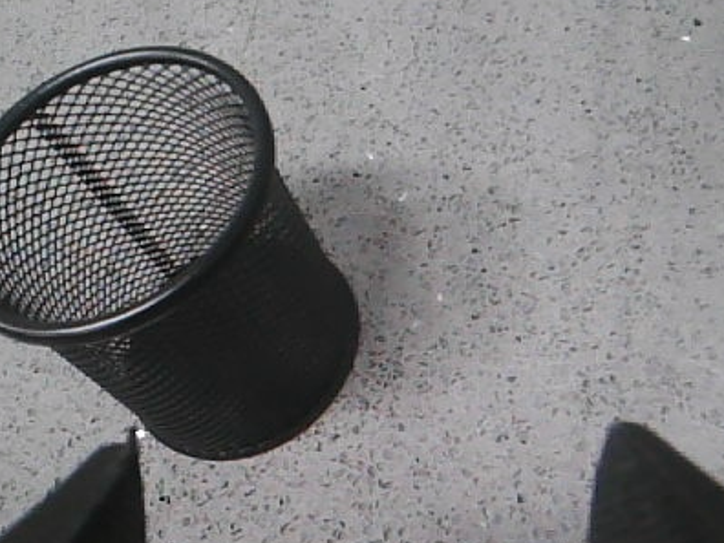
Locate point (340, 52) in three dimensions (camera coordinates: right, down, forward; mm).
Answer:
(-9, -90, 367)

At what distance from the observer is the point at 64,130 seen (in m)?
0.259

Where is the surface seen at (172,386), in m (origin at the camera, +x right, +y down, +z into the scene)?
(-0.050, 0.030, 0.237)

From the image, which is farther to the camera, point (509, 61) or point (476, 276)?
point (509, 61)

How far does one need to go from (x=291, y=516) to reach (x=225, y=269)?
9.5cm

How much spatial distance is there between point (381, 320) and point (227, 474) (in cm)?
6.9

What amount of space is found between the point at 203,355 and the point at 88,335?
0.033 m

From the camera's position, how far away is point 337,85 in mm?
358

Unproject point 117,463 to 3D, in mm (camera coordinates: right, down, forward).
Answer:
(-28, 22, 105)

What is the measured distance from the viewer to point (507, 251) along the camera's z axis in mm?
297

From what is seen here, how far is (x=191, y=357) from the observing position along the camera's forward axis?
22.6 centimetres

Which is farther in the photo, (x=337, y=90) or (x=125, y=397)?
(x=337, y=90)

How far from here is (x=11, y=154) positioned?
250 mm

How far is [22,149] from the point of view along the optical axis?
0.255 m

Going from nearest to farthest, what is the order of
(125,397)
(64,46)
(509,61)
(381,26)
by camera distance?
(125,397), (509,61), (381,26), (64,46)

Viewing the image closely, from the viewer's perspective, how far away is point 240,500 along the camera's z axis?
276 millimetres

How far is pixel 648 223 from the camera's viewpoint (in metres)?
0.288

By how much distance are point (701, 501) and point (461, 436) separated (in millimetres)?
179

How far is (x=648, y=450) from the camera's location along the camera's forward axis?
103mm

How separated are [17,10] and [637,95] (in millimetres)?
301

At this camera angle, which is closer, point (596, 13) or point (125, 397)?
point (125, 397)

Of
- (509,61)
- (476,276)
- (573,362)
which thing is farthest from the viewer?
(509,61)

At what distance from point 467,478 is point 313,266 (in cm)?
7.6
